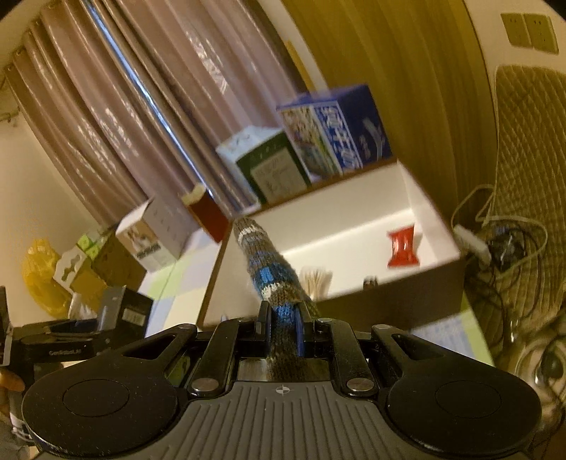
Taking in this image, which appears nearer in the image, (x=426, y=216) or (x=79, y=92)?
(x=426, y=216)

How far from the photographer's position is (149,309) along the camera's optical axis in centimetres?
27.2

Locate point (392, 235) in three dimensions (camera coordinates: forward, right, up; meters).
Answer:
(0.405, 0.180, 0.016)

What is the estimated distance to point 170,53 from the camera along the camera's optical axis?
1096mm

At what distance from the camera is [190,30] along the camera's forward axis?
1010 mm

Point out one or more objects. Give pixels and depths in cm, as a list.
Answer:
- yellow-brown wall [406, 71]: 51.8 cm

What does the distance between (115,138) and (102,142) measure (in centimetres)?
10.9

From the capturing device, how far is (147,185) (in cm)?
157.6

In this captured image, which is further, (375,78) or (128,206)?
(128,206)

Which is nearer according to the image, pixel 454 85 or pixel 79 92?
pixel 454 85

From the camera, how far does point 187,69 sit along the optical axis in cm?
117.0

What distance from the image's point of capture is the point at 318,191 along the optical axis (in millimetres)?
459

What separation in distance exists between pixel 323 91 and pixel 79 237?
6.744ft

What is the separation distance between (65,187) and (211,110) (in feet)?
4.58

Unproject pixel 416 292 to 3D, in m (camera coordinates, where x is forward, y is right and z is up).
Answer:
(0.258, 0.145, -0.051)

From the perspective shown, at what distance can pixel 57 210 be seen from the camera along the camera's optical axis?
149.2 cm

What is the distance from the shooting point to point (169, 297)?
653 millimetres

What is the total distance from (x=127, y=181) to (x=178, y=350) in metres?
1.82
